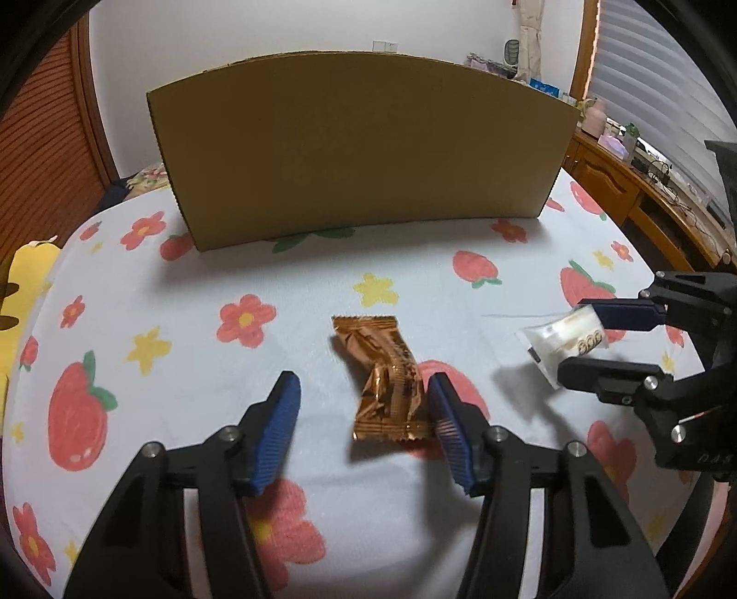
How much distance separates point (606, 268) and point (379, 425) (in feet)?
0.874

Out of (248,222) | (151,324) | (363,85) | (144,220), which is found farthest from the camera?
(144,220)

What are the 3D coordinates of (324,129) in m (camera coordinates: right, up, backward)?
(-0.023, 0.098, -0.135)

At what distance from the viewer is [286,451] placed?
106 millimetres

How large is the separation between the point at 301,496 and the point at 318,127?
18.1 centimetres

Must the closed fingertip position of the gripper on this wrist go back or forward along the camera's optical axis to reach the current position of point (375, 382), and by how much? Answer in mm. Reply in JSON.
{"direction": "back", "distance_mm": 24}

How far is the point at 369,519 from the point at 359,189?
0.184 m

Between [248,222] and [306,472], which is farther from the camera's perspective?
[248,222]

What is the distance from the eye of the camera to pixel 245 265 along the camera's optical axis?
0.173 meters

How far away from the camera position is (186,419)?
108 mm

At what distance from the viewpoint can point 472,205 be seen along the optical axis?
208 mm

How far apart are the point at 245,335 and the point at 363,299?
6.9cm

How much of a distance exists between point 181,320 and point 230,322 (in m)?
0.035

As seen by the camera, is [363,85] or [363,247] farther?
[363,247]

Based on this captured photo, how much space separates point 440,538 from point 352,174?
0.200 metres

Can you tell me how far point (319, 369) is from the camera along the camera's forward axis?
0.132 m

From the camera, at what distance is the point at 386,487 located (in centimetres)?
9.9

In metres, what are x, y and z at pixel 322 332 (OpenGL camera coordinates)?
(-0.023, -0.014, -0.145)

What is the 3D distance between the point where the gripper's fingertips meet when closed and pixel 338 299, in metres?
0.050

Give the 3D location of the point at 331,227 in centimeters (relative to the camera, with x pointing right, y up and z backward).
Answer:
(-2.5, 5.6, -19.7)

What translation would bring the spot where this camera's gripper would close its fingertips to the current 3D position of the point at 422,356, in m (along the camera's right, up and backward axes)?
(0.029, 0.009, -0.009)

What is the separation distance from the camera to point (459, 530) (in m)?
0.086

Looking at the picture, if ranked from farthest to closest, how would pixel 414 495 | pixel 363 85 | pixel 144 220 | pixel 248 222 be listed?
1. pixel 144 220
2. pixel 248 222
3. pixel 363 85
4. pixel 414 495

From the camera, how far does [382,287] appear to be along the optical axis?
16.7 cm

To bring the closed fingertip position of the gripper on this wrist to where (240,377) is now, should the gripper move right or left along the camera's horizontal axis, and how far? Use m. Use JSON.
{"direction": "left", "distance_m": 0.061}

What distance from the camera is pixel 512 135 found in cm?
15.7

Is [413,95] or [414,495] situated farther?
[413,95]
